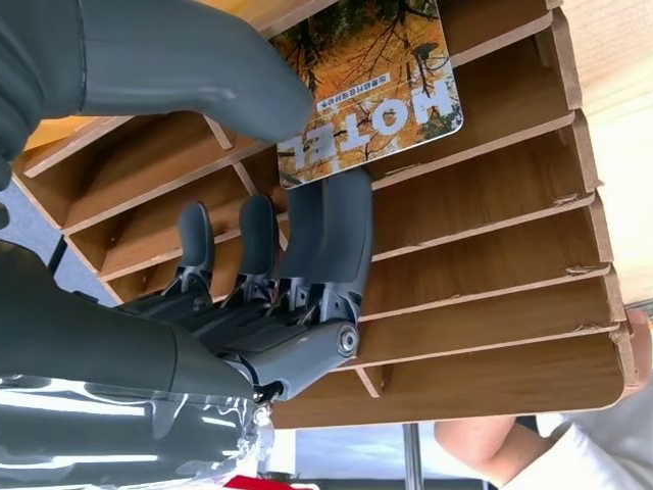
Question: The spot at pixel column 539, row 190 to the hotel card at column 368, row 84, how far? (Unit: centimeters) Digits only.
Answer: 5.5

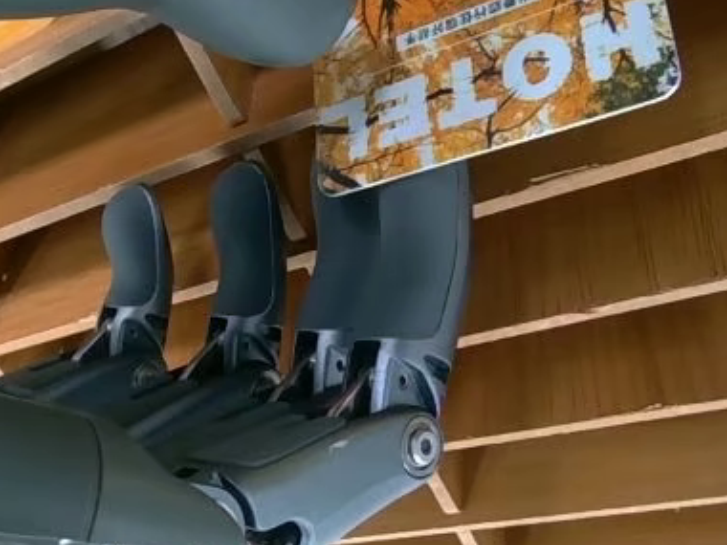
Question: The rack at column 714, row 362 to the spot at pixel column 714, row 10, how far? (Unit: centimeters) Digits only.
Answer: 5.7

